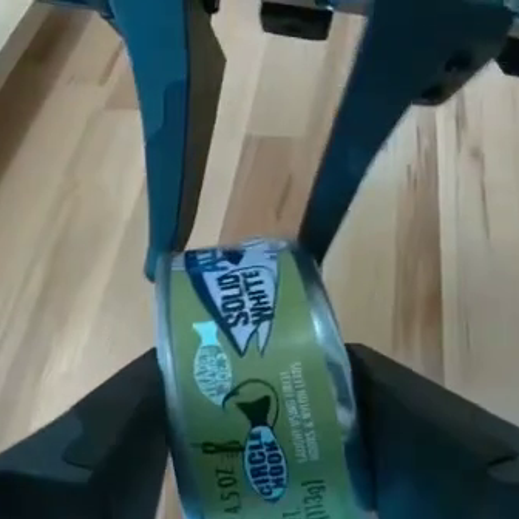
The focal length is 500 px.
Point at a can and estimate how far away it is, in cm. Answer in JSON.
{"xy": [274, 487], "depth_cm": 8.7}
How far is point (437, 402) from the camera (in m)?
0.08
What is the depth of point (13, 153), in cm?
26.5
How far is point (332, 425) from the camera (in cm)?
8.7
